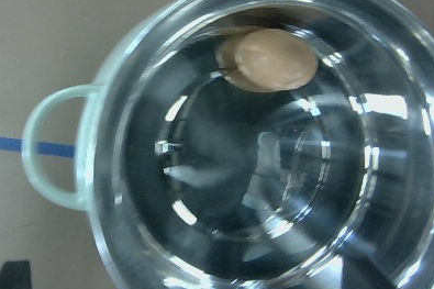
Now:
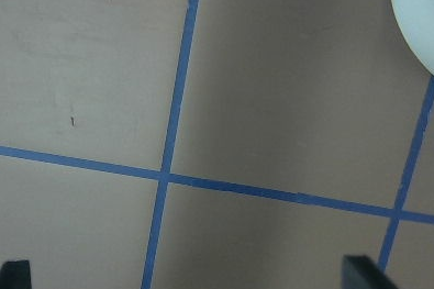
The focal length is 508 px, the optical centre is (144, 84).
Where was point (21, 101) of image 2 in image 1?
out of view
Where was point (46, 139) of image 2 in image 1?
out of view
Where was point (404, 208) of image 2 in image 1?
out of view
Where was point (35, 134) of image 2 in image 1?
out of view
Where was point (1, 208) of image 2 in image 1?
out of view
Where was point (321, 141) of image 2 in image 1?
out of view
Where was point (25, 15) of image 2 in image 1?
out of view
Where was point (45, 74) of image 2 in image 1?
out of view
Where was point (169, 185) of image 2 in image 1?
out of view
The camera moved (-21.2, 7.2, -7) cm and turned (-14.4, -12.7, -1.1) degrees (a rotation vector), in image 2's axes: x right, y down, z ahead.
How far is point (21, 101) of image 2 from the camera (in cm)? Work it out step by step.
Same point in image 1: out of view, so can't triangulate
Depth ≈ 51.8 cm
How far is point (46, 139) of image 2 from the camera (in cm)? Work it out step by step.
Same point in image 1: out of view, so can't triangulate
Depth ≈ 52.5 cm
